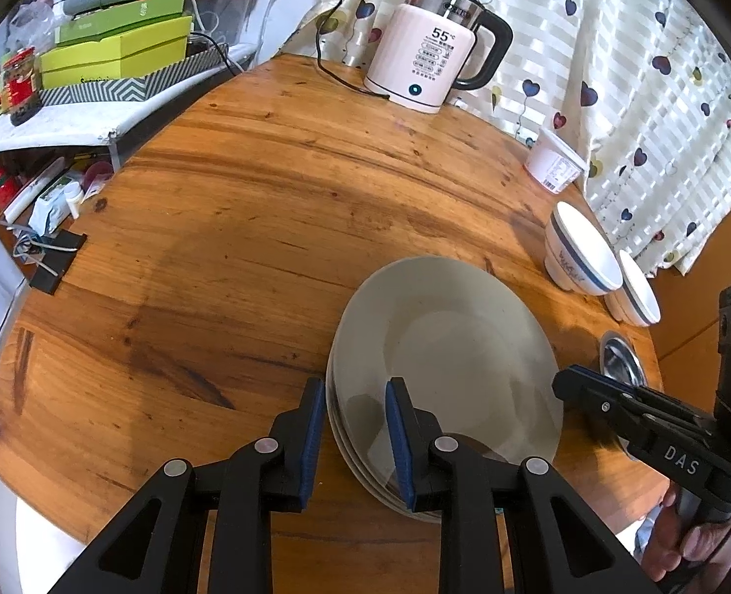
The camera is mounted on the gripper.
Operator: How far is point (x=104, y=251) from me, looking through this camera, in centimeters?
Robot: Approximately 14.4cm
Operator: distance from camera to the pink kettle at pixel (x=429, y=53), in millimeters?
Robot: Approximately 348mm
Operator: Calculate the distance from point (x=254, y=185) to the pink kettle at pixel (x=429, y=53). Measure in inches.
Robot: Approximately 14.5in
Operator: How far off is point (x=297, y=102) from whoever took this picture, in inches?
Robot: Approximately 12.6in
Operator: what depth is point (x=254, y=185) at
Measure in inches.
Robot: Approximately 8.4in
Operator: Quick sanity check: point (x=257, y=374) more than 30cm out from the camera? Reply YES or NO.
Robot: NO
